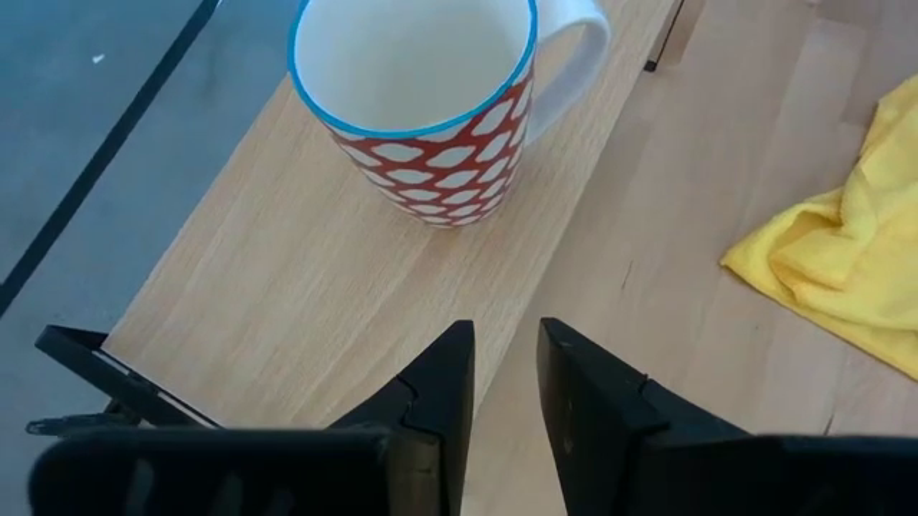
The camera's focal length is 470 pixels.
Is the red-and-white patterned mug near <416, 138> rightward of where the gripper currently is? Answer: no
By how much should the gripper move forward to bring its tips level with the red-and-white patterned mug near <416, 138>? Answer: The red-and-white patterned mug near <416, 138>: 52 mm.
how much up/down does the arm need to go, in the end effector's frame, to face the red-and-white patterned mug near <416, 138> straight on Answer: Move 42 mm up.
